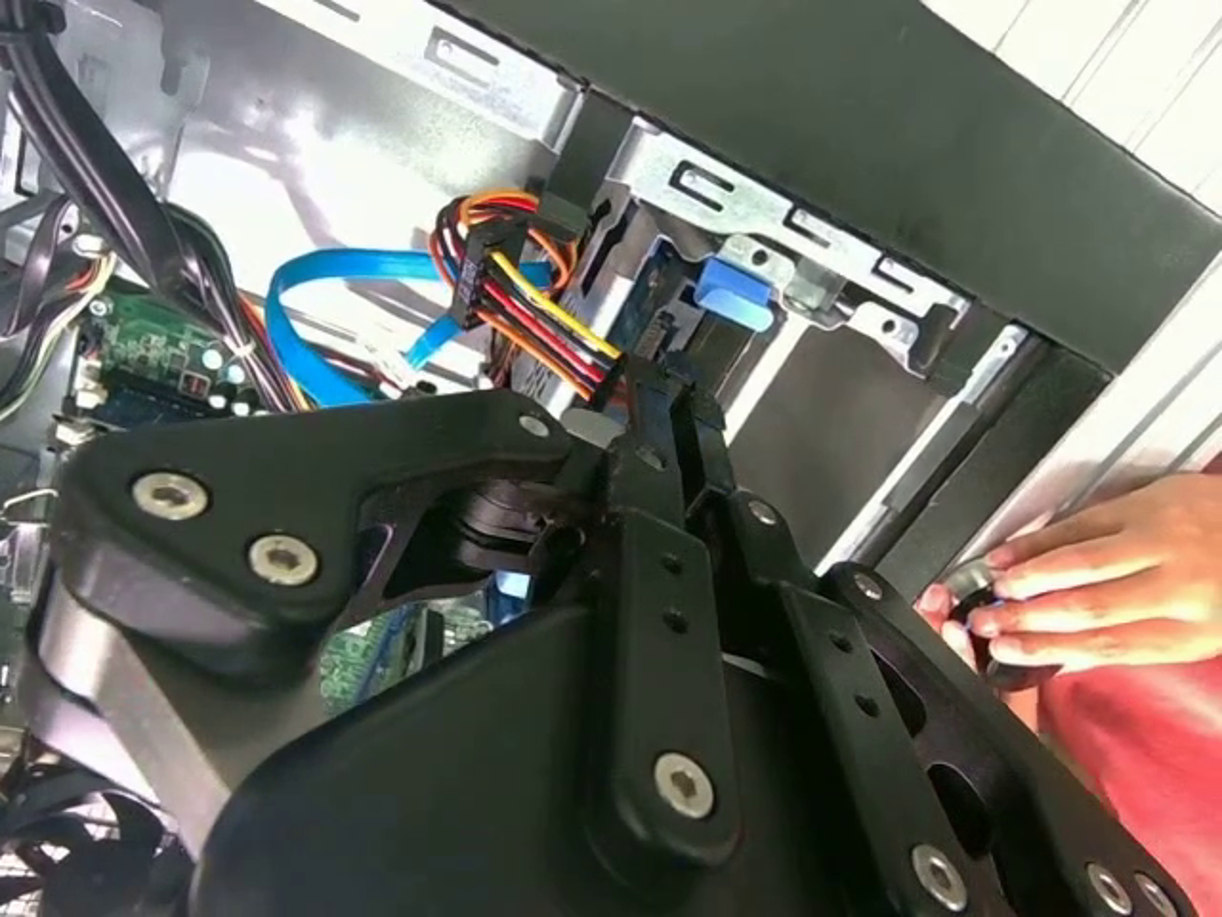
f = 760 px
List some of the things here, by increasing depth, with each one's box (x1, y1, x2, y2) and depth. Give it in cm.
1. blue flat cable: [265, 248, 550, 407], 14.3 cm
2. blue plastic latch: [695, 258, 773, 332], 15.8 cm
3. multicolored wire bundle: [430, 189, 621, 399], 16.4 cm
4. black cable bundle: [0, 0, 294, 411], 19.2 cm
5. black cable bundle: [2, 195, 73, 338], 21.1 cm
6. blue flat cable: [407, 315, 462, 371], 25.1 cm
7. green circuit board: [95, 292, 244, 401], 29.5 cm
8. black computer fan: [0, 772, 191, 917], 32.7 cm
9. green circuit board: [319, 615, 403, 716], 39.6 cm

